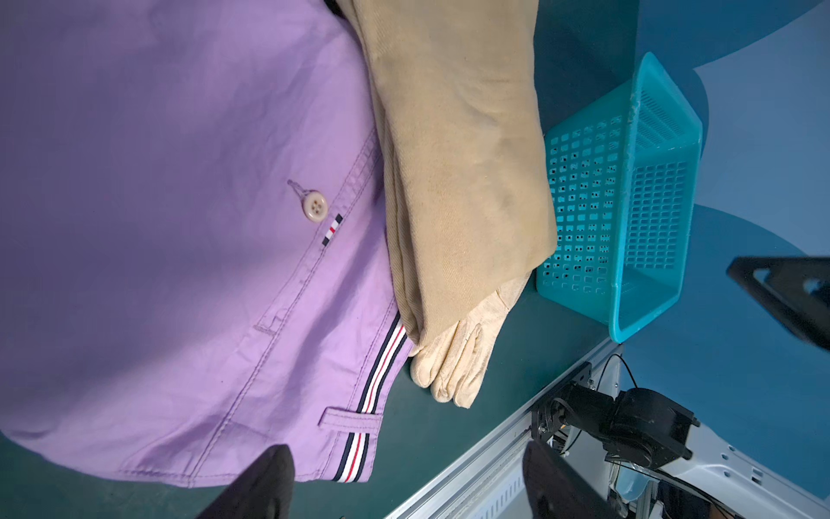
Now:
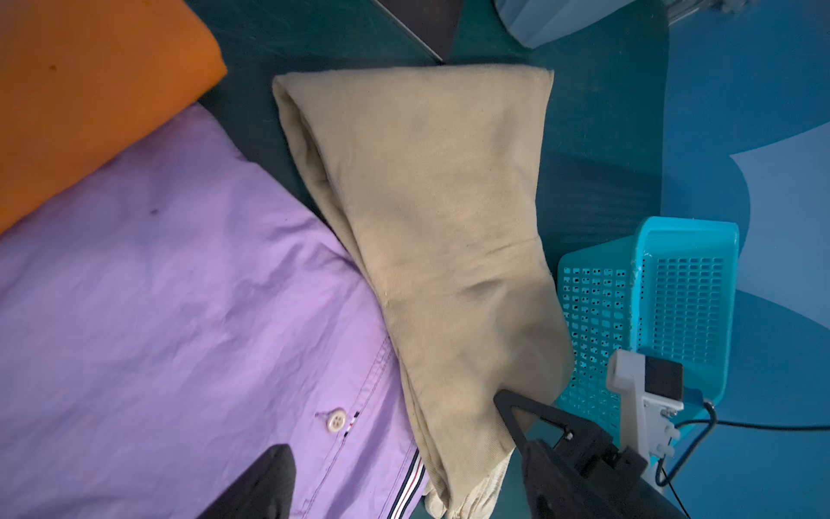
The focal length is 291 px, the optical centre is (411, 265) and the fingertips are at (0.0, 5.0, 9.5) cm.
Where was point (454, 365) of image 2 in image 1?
[449, 174]
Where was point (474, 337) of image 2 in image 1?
[470, 161]
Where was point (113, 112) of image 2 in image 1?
out of view
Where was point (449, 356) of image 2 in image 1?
[444, 160]
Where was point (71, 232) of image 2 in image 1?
out of view
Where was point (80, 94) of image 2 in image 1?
out of view
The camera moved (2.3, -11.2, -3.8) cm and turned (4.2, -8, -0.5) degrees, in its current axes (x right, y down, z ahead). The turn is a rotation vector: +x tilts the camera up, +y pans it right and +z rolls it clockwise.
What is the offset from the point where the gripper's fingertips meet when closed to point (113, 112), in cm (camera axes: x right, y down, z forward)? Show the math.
Same point in image 1: out of view, so can't triangulate
Estimated depth ≈ 13.7 cm
Right of the camera ≈ -14.1 cm
Down from the camera ≈ -6.8 cm
From the fingertips = (right, down, depth) - fingertips = (-14.1, -6.8, 13.7) - (0.0, 5.0, 9.5) = (-14.1, -11.8, 4.2) cm
Would closing now pinch that exact spot? no
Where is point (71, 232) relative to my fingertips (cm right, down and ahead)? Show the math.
Same point in image 1: out of view, so can't triangulate
Estimated depth ≈ 14.1 cm
Right of the camera = (x - centre x) × depth / focal length = (71 - 411) × 14.1 / 291 = -16.5 cm
Down from the camera = (y - centre y) × depth / focal length = (232 - 265) × 14.1 / 291 = -1.6 cm
From the fingertips = (right, down, depth) - fingertips = (-16.5, -1.6, 14.1) - (0.0, 5.0, 9.5) = (-16.5, -6.6, 4.6) cm
Would closing now pinch that exact spot? no
